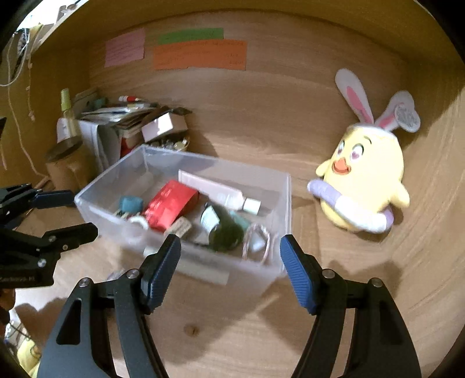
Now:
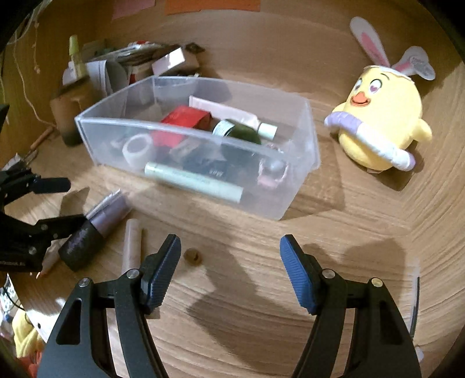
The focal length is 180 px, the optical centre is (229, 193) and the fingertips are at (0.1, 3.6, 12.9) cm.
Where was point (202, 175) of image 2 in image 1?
[193, 260]
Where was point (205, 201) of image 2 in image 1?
[197, 284]
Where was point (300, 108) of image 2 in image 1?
[282, 183]
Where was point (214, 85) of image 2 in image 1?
[201, 161]
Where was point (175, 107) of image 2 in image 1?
[165, 179]
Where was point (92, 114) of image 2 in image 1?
[88, 193]
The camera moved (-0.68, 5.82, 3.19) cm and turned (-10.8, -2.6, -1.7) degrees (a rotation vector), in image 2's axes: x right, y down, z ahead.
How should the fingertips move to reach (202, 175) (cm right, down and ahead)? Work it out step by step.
Same point in image 1: (193, 260)
Lens distortion: too large to triangulate
Depth by eye ≈ 15.3 cm
Right of the camera = (x - centre x) · depth / focal length = (202 - 229) · 15.3 / 180 = -2.3 cm
Down from the camera = (y - centre y) · depth / focal length = (175 - 193) · 15.3 / 180 = -1.5 cm
Offset = (right, down, depth) - fingertips = (-2.3, -1.5, 15.3) - (0.1, 3.6, 12.9) = (-2.4, -5.1, 2.4) cm
Would the fingertips close on that exact spot? no
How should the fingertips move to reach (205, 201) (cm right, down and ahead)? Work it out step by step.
Same point in image 1: (197, 284)
Lens distortion: too large to triangulate
Depth by eye ≈ 17.5 cm
Right of the camera = (x - centre x) · depth / focal length = (205 - 229) · 17.5 / 180 = -2.3 cm
Down from the camera = (y - centre y) · depth / focal length = (201 - 193) · 17.5 / 180 = 0.8 cm
Offset = (right, down, depth) - fingertips = (-2.3, 0.8, 17.5) - (0.1, 3.6, 12.9) = (-2.4, -2.8, 4.6) cm
Would the fingertips close on that exact spot? no
